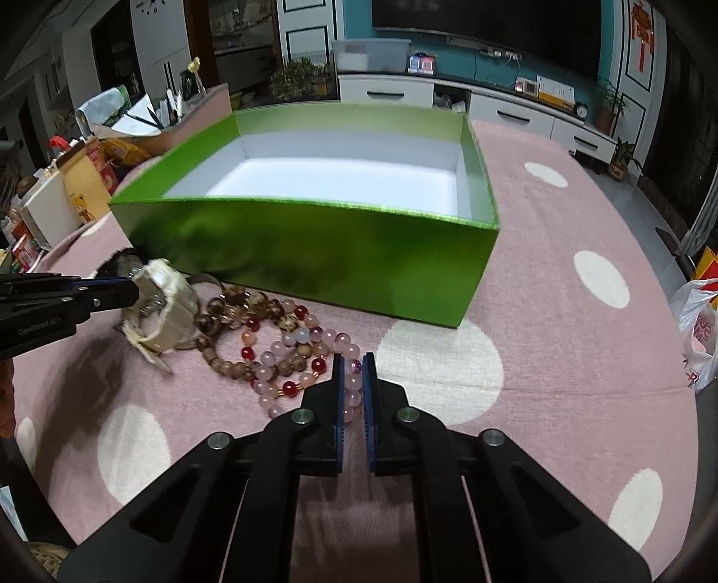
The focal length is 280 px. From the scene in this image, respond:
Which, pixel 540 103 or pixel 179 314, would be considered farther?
pixel 540 103

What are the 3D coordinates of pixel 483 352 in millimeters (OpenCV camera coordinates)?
(74, 35, 144)

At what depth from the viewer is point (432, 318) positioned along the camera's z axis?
149mm

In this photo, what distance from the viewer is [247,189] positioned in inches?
10.52

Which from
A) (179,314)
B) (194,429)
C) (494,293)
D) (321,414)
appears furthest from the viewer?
(494,293)

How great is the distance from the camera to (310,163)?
0.297 meters

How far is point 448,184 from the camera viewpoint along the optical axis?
0.255m

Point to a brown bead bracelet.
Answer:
[234,314]

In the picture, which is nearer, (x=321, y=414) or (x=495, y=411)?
(x=321, y=414)

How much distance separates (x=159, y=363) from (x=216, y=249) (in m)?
0.081

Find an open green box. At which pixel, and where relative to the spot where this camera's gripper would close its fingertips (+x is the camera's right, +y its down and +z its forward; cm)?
(314, 204), offset (-1.8, -7.3, -1.8)

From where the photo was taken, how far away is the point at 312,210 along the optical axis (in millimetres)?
114

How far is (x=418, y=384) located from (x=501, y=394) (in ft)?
0.157

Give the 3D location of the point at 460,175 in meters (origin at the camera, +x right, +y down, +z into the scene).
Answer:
(0.098, -0.109, 0.230)

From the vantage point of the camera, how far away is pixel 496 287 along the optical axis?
17.3 centimetres

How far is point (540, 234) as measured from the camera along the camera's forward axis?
0.684 ft

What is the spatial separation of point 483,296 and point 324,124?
0.806ft

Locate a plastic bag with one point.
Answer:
(700, 323)

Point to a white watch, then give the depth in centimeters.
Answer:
[166,292], 13.8 centimeters

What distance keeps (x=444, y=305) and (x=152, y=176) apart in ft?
0.887

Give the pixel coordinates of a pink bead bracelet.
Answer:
(287, 354)

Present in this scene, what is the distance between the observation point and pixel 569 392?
0.120 m
